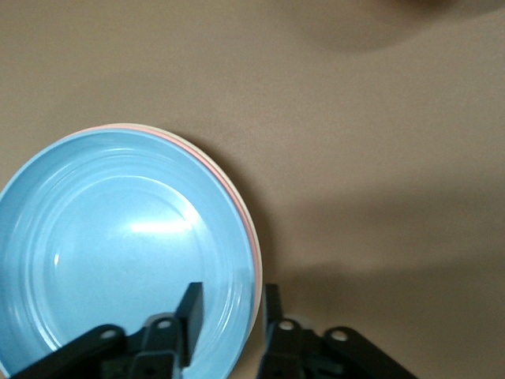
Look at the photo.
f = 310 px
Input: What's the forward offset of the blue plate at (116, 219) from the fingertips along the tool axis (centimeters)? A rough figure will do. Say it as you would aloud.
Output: Seven centimetres
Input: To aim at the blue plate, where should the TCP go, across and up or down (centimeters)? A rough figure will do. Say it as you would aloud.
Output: Left by nine centimetres, up by three centimetres
